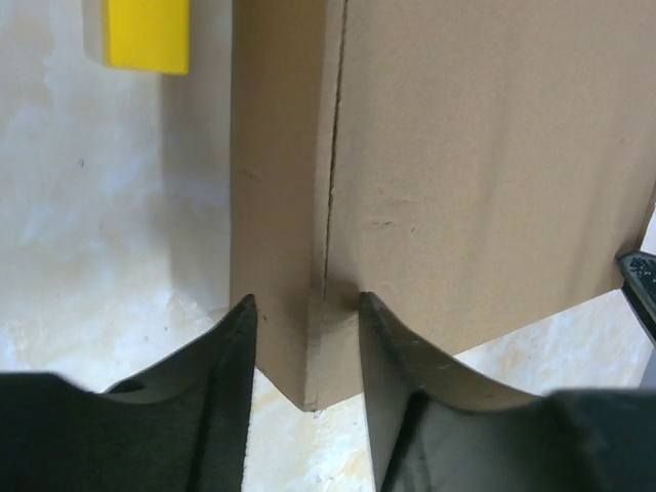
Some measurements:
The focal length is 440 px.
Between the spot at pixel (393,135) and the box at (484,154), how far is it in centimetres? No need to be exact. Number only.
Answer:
5
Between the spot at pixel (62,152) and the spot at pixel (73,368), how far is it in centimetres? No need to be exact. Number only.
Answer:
8
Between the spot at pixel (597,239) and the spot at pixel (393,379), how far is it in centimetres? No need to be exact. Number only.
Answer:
22
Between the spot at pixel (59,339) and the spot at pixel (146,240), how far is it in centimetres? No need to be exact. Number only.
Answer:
5
